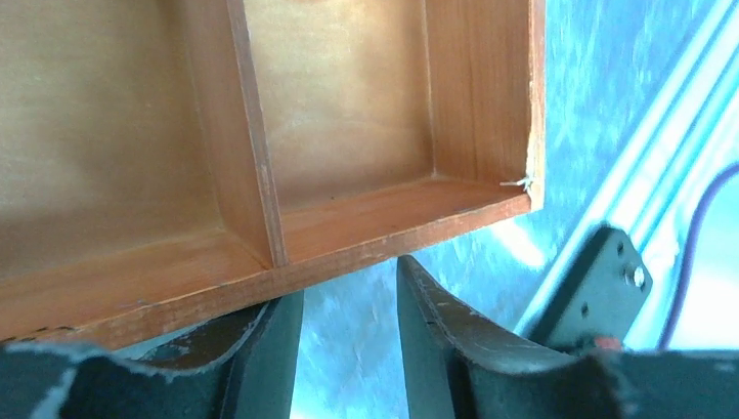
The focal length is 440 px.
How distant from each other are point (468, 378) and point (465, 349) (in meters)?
0.014

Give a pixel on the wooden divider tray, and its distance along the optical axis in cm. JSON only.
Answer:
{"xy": [344, 244], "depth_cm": 11.1}

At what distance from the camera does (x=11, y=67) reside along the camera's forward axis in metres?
0.098

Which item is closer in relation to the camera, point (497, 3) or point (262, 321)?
point (262, 321)

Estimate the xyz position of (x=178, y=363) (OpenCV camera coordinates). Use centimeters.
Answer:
(-2.8, 2.3, 6.4)

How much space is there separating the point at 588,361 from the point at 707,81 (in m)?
0.309

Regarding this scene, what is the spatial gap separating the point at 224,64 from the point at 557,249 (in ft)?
0.603

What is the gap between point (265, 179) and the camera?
3.91 inches

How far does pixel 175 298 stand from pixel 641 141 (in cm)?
24.8

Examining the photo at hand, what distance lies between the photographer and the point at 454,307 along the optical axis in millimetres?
98

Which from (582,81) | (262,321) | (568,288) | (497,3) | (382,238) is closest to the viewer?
(262,321)

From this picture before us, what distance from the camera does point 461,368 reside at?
0.063m

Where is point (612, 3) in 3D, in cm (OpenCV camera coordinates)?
(11.4, -9.6, 20.9)

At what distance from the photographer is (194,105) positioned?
12.0 centimetres

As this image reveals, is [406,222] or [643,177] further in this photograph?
[643,177]

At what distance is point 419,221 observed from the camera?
0.123 meters

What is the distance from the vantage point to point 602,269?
0.234 meters

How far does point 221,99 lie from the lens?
10.6 centimetres
